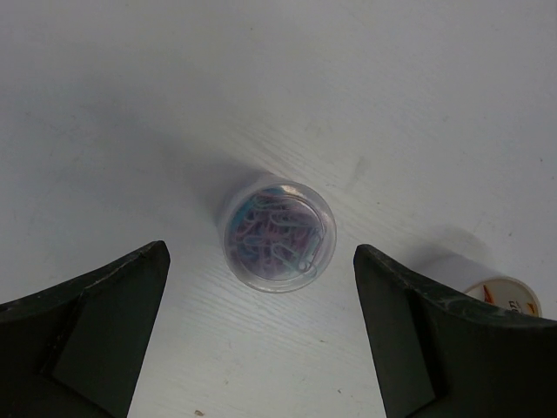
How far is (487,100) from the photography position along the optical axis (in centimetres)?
24.1

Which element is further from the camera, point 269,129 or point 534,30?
point 534,30

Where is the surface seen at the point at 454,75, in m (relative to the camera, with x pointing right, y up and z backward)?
(0.125, 0.094, -0.232)

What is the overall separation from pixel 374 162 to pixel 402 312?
0.508 feet

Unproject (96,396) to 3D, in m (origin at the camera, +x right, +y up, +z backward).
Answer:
(-0.048, -0.050, -0.092)

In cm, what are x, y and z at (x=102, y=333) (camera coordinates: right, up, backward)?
(-4.7, -3.4, -9.4)

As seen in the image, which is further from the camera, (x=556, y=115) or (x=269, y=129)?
(x=556, y=115)

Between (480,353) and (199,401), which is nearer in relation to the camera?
(480,353)

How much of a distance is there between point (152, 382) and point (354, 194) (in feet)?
0.62

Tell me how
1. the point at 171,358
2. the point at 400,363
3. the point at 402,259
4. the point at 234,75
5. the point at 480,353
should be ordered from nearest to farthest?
the point at 480,353
the point at 400,363
the point at 234,75
the point at 171,358
the point at 402,259

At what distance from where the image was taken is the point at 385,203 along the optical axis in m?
0.24

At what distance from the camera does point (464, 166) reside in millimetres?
247

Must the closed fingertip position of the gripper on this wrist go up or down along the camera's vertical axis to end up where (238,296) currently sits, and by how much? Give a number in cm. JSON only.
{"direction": "down", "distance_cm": 4.0}

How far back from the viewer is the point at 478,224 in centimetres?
25.9

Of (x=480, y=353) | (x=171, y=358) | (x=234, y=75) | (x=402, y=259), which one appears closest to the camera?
(x=480, y=353)

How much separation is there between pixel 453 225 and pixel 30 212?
283mm

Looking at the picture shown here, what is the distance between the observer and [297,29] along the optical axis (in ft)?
0.68

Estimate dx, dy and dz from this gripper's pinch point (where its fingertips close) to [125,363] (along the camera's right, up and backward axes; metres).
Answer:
(-0.042, -0.032, 0.041)

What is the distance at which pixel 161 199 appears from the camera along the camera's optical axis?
21.0 cm

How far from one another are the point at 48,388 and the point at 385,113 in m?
0.22

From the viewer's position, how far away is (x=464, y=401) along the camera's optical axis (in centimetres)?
6.8

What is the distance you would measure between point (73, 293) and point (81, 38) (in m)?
0.16

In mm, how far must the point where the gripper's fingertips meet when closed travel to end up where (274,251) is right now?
32

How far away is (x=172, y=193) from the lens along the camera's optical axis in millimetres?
210

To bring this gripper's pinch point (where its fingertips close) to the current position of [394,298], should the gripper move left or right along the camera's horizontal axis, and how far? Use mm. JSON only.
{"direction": "right", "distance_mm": 42}

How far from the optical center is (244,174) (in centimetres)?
21.7

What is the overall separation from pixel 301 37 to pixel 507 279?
204 millimetres
